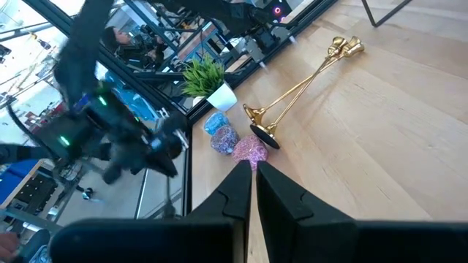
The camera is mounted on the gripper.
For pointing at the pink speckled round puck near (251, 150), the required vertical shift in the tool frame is down.
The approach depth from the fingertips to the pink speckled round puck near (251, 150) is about 28.1 cm.
